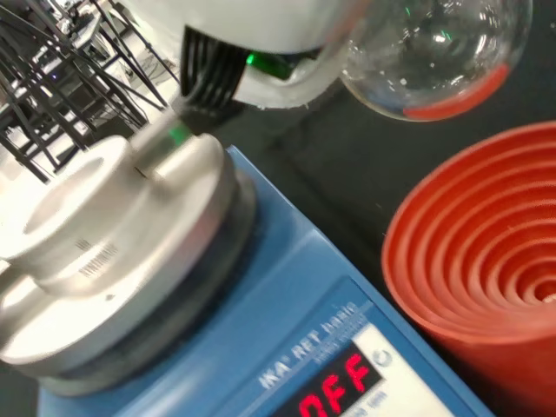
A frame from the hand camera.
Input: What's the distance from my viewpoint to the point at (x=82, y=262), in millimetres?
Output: 233 millimetres
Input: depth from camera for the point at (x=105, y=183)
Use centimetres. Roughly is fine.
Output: 23 centimetres
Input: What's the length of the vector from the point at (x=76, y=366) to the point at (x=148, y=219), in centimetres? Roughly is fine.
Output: 7 centimetres
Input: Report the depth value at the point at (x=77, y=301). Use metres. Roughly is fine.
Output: 0.24 metres
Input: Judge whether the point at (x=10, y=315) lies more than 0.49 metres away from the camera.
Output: no
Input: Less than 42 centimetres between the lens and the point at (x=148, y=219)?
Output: yes
